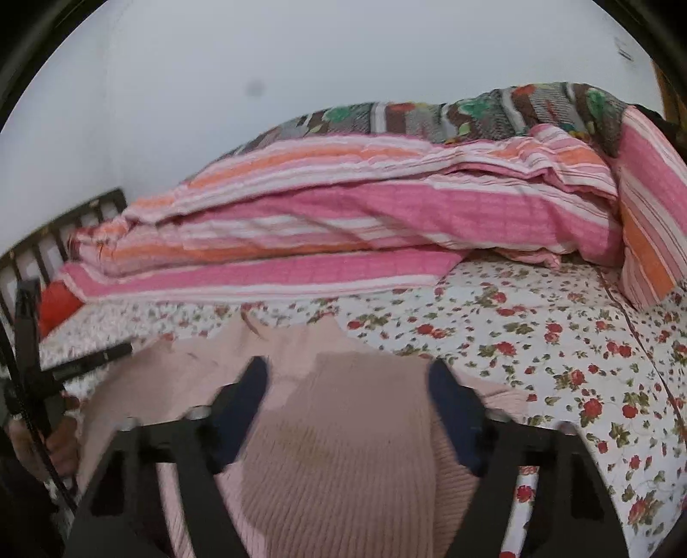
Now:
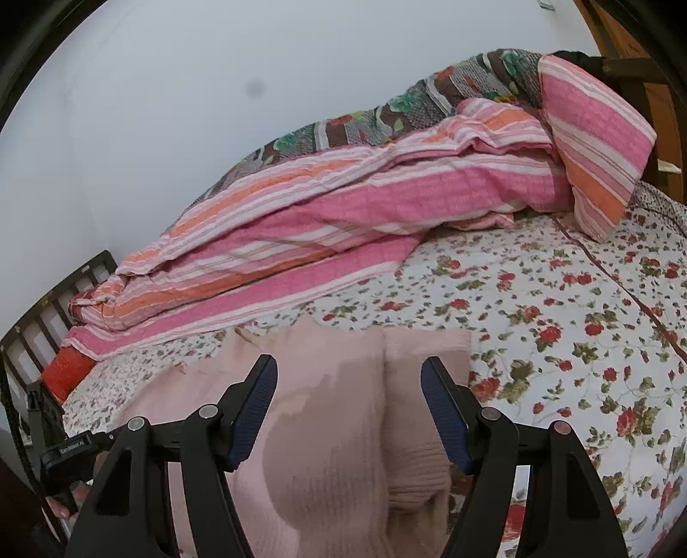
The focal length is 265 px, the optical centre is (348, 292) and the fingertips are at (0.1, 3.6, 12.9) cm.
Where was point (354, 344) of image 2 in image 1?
[386, 372]
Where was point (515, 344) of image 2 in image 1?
[561, 413]
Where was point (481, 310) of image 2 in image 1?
[529, 362]
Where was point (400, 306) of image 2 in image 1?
[440, 333]
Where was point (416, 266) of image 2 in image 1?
[459, 288]
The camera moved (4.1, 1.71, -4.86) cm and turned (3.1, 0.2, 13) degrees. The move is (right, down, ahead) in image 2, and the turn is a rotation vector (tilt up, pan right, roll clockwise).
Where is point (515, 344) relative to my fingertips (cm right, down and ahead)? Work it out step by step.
In image 1: (561, 413)
Lens distortion: too large to triangulate
Estimated depth: about 17.8 cm
Right of the camera: about 13.3 cm
Down from the camera: about 4.2 cm
From the fingertips = (right, down, depth) - fingertips = (13.3, 4.2, 17.8) - (0.1, 3.6, 12.9) = (13.2, 0.6, 4.9) cm
Between the fingers? no
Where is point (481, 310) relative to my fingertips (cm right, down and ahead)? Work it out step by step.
In image 1: (529, 362)
Lens distortion: too large to triangulate
Estimated depth: about 23.9 cm
Right of the camera: about 13.1 cm
Down from the camera: about 1.7 cm
From the fingertips = (right, down, depth) - fingertips = (13.1, 1.7, 23.9) - (0.1, 3.6, 12.9) = (13.0, -1.9, 11.0) cm
Between the fingers? no
